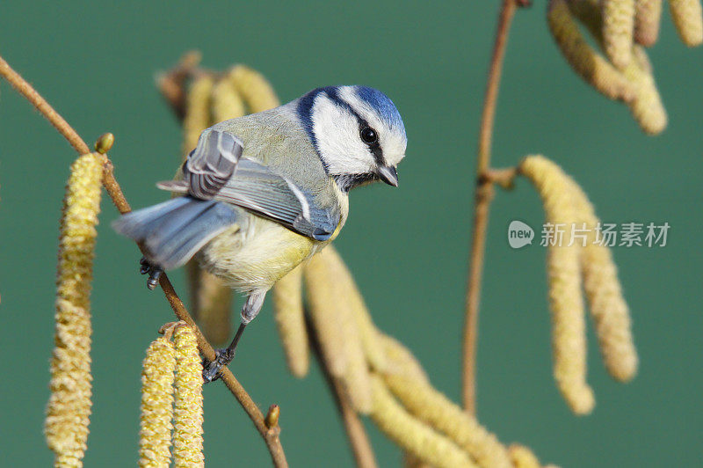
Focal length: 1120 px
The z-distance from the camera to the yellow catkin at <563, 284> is 12.9 inches.
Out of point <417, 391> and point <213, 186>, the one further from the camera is point <417, 391>.
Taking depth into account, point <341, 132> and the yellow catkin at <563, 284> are 3.3 inches apart.
